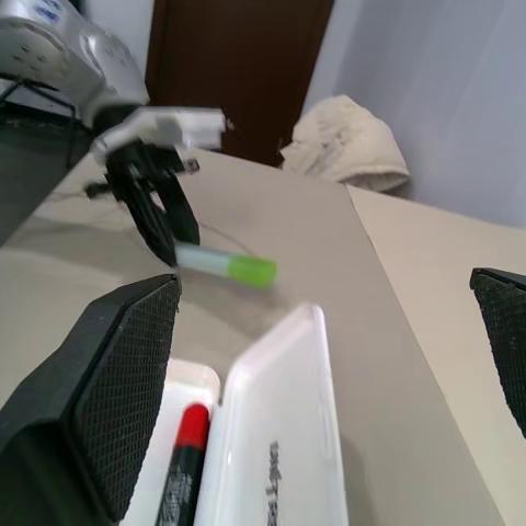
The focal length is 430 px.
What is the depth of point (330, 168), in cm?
110.3
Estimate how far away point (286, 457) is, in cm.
20.0
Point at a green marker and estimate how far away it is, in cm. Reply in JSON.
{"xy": [250, 271], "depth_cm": 36.4}
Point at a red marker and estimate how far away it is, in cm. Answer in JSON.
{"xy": [178, 510], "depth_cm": 21.0}
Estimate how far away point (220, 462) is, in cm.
24.0
